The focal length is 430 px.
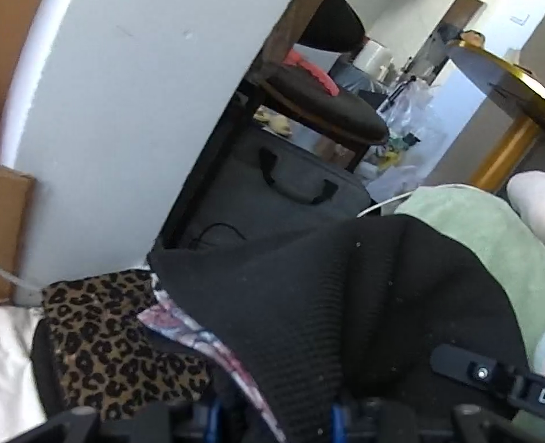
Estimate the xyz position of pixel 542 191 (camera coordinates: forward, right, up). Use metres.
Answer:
(0.438, 0.328, 0.047)

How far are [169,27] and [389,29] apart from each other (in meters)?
3.412

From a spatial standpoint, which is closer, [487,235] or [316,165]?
[487,235]

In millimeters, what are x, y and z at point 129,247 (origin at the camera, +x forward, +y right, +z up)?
(590, -208, -35)

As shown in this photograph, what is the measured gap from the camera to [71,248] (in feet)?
1.744

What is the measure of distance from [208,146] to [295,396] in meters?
0.692

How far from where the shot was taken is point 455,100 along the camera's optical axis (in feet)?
6.465

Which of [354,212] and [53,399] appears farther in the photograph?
[354,212]

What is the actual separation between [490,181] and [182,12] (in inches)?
33.82

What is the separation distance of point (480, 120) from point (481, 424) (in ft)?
7.238

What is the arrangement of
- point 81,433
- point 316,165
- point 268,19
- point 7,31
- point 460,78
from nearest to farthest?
point 81,433 < point 268,19 < point 7,31 < point 316,165 < point 460,78

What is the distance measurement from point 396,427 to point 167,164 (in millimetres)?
503

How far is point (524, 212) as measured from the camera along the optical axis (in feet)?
1.477

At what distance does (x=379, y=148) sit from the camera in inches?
80.87

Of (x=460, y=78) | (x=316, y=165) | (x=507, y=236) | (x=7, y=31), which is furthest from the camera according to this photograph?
(x=460, y=78)

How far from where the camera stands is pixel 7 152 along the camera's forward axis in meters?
0.471

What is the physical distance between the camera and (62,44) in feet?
1.223

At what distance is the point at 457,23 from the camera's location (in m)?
2.845

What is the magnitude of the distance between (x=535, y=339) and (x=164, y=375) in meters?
0.405

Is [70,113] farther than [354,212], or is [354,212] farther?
[354,212]

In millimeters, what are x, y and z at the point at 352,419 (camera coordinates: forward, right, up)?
(91, 19, -47)

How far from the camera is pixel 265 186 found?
82.9cm

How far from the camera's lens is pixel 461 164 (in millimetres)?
2070
